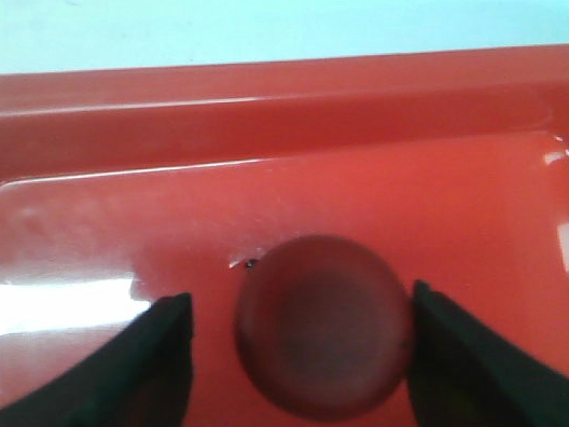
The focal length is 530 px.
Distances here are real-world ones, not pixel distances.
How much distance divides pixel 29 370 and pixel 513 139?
195 mm

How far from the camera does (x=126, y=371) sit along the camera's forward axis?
0.277 feet

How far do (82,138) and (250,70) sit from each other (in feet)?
0.186

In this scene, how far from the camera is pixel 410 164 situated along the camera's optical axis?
20.4 cm

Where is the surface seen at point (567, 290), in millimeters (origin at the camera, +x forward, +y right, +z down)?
(205, 110, 30)

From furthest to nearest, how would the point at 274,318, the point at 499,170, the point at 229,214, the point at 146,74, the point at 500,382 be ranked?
the point at 499,170 > the point at 229,214 > the point at 146,74 > the point at 274,318 > the point at 500,382

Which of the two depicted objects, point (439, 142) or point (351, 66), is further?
point (439, 142)

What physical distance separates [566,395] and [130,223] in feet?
0.470

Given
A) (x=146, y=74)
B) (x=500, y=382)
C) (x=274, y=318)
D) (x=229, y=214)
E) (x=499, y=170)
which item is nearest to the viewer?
(x=500, y=382)

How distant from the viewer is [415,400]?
0.114m

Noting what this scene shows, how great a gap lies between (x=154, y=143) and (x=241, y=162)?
0.104 ft

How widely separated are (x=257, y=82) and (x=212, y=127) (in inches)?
0.82

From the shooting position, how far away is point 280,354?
0.336 ft

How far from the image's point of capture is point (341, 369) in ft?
0.339

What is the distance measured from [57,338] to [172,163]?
68 mm

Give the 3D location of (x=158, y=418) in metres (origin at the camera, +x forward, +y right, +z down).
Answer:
(0.098, -0.023, 0.037)

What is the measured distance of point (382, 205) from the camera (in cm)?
19.9

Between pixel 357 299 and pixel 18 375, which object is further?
pixel 18 375

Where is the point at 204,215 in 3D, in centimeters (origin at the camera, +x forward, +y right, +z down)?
(18.7, -2.8, 0.1)

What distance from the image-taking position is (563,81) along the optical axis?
18.8cm

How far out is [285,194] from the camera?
19.3cm

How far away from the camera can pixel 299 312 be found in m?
0.104

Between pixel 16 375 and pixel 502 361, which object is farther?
pixel 16 375
